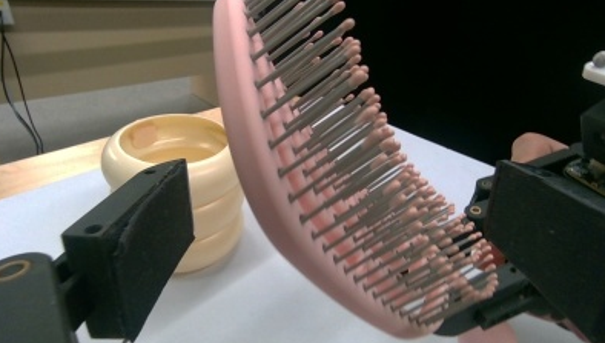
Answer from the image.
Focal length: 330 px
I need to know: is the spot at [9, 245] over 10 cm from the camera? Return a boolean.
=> True
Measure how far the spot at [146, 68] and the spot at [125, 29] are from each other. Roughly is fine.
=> 18 cm
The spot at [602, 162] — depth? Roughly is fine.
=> 16 cm
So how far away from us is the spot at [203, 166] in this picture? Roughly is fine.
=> 23 cm
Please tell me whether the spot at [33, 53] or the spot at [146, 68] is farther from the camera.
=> The spot at [146, 68]
